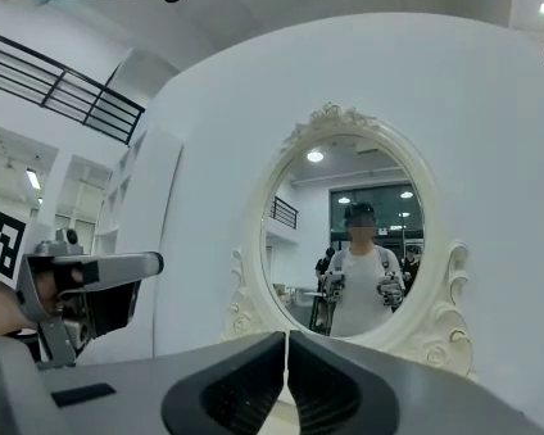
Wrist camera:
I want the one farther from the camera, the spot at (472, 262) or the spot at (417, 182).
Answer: spot at (417, 182)
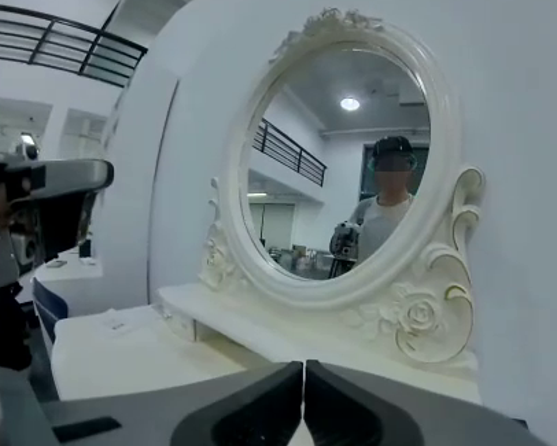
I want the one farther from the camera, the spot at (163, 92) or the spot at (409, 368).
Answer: spot at (163, 92)
